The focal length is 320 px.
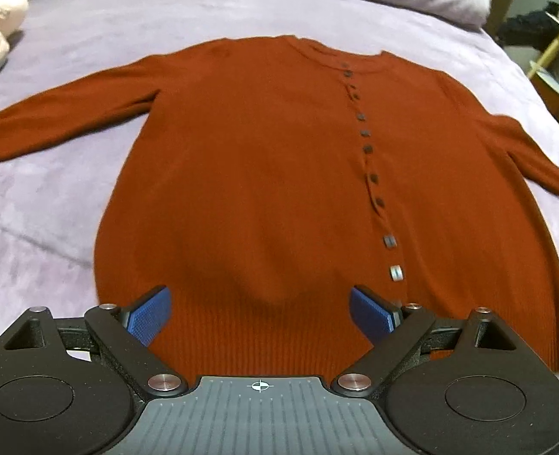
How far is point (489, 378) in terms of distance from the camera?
0.057 meters

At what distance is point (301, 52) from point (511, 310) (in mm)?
436

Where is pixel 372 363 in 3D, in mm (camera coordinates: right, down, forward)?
(23, 32, 70)

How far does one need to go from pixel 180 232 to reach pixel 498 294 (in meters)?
0.296

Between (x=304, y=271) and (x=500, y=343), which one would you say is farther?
(x=304, y=271)

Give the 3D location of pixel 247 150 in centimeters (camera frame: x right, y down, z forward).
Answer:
(-3.0, -7.4, 30.1)

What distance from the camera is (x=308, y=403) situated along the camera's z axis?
57 millimetres

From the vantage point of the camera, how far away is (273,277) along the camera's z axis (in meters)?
0.236

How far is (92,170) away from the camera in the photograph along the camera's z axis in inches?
11.00

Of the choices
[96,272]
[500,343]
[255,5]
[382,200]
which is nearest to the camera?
[500,343]

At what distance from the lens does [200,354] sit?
206mm

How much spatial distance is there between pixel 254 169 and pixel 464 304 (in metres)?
0.227

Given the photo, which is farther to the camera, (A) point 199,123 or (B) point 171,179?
(A) point 199,123

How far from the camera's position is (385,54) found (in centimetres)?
47.6

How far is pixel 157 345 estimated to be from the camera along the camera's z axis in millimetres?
201

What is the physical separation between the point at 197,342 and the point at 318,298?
0.092 m

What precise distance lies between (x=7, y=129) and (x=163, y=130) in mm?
222

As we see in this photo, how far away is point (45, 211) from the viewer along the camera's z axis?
24.6cm

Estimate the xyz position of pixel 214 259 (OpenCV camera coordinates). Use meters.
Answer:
(-0.049, 0.024, 0.238)

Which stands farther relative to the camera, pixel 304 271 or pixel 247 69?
pixel 247 69

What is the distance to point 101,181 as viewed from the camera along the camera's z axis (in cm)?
27.4

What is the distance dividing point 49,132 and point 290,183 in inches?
11.14

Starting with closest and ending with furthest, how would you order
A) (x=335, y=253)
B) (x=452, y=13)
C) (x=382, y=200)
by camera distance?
(x=335, y=253) < (x=382, y=200) < (x=452, y=13)
